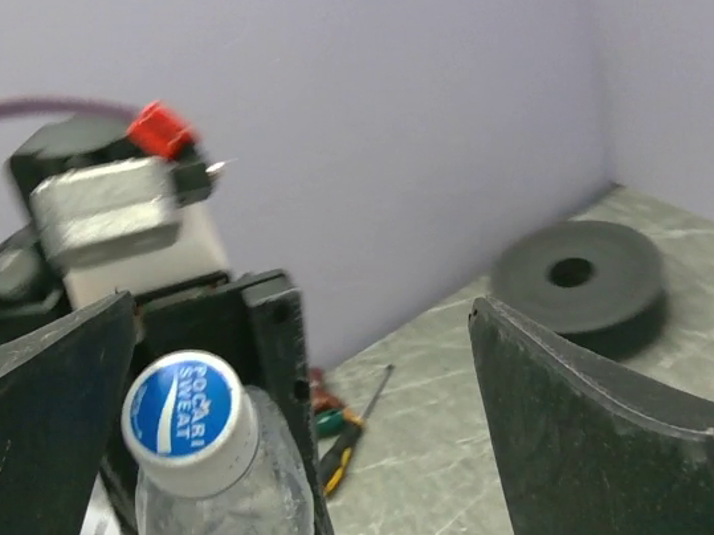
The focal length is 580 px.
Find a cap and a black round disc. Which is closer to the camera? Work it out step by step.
Cap: at (188, 417), depth ≈ 13.6 cm
Black round disc: at (578, 274), depth ≈ 70.9 cm
Compare the depths: 13.6 < 70.9
Closer to the camera: cap
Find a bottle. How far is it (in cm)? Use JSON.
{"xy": [223, 490], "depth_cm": 14.4}
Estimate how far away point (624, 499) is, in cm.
7.2
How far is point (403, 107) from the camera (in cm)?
74.6
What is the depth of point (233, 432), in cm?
13.5
